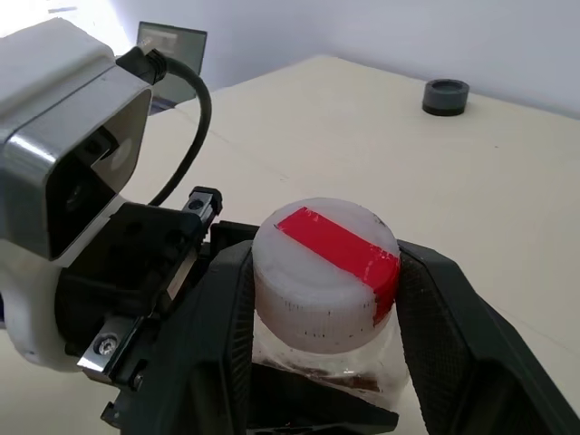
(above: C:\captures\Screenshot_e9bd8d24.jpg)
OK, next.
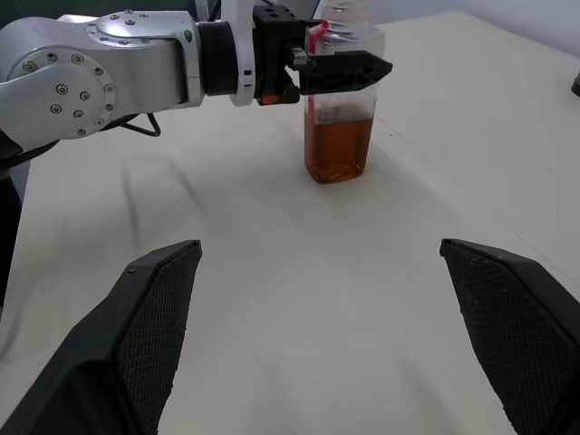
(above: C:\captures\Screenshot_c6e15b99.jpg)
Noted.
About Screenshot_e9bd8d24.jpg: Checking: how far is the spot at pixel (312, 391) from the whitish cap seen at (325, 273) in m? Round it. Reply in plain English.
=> Straight-line distance, the spot at pixel (312, 391) to the whitish cap seen at (325, 273): 0.05 m.
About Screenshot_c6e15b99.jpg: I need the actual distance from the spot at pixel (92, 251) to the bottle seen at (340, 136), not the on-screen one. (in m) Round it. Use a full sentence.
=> Between the spot at pixel (92, 251) and the bottle seen at (340, 136), the distance is 0.24 m.
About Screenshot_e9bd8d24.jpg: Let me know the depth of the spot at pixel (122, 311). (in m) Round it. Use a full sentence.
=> The spot at pixel (122, 311) is at a depth of 0.11 m.
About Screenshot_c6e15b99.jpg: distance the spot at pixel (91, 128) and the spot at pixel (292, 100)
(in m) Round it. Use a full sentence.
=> Measured point to point, the spot at pixel (91, 128) and the spot at pixel (292, 100) are 0.15 m apart.
